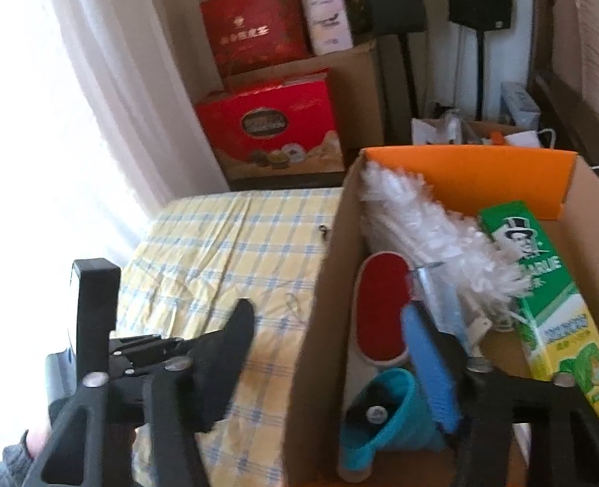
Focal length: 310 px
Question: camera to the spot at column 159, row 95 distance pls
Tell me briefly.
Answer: The depth of the spot at column 159, row 95 is 45.4 centimeters.

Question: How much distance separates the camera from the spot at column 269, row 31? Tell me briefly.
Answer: Along the camera's viewing axis, the spot at column 269, row 31 is 52.2 centimeters out.

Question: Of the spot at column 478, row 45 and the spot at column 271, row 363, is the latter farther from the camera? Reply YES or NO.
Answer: NO

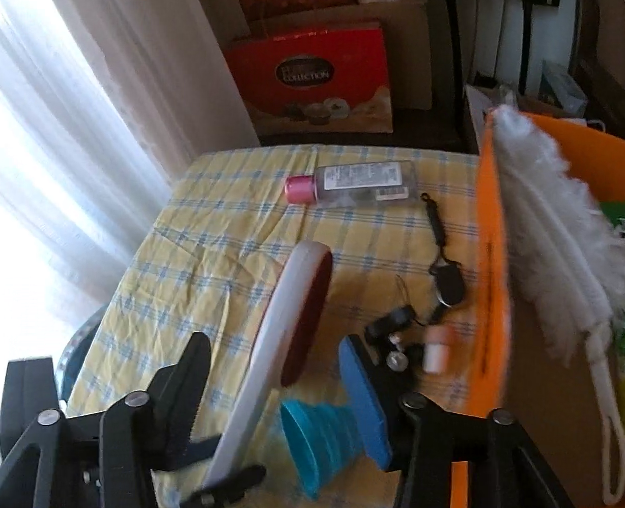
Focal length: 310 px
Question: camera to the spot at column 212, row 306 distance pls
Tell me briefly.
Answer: The depth of the spot at column 212, row 306 is 26.0 centimeters.

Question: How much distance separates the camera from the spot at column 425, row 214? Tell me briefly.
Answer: Along the camera's viewing axis, the spot at column 425, row 214 is 26.6 centimeters out.

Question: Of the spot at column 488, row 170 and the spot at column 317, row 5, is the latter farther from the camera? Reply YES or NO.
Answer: YES

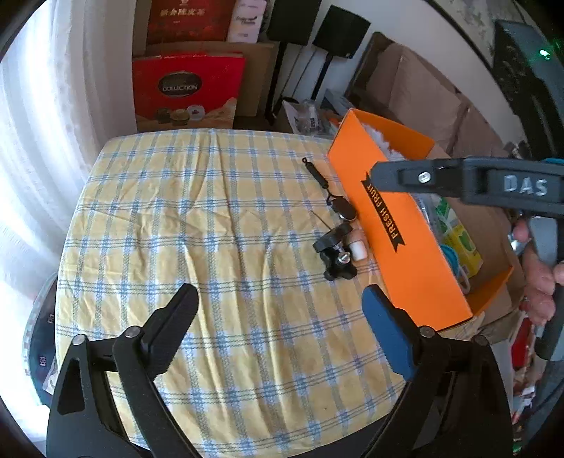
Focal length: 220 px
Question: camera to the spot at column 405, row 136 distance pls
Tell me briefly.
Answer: The depth of the spot at column 405, row 136 is 29.4 centimeters.

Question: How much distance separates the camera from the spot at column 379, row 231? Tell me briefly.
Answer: Along the camera's viewing axis, the spot at column 379, row 231 is 22.1 centimeters out.

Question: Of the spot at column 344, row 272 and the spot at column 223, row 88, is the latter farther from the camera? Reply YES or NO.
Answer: YES

